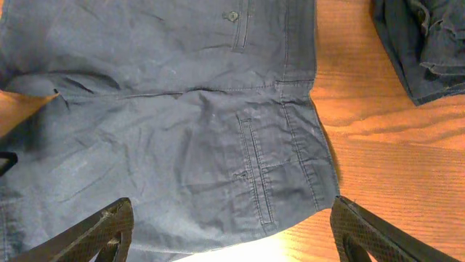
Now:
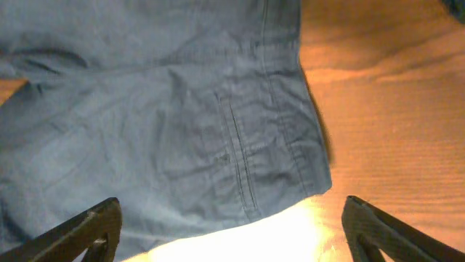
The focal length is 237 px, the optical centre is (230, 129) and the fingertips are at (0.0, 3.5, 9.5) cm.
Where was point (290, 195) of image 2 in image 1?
[304, 209]
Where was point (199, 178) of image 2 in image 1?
[219, 192]
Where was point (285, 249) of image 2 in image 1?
out of view
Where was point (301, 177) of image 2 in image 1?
[314, 193]
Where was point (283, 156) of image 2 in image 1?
[297, 173]
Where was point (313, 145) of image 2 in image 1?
[323, 164]
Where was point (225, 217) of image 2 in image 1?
[243, 229]
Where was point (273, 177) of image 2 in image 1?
[288, 193]
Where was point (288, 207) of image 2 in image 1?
[301, 220]
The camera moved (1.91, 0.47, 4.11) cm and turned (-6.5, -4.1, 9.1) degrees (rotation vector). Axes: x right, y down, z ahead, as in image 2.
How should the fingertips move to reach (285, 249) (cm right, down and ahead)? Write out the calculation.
In image 1: out of view, so can't triangulate
Depth ≈ 29.6 cm
Right of the camera = (x - centre x) · depth / focal length = (285 - 230) · 29.6 / 237 = 6.9 cm
Down from the camera = (y - centre y) · depth / focal length = (249 - 129) · 29.6 / 237 = 15.0 cm
Offset = (right, down, depth) - fingertips = (6.9, 15.0, 29.6) - (0.0, 3.5, 9.5) = (6.9, 11.5, 20.1) cm
Between the fingers? no
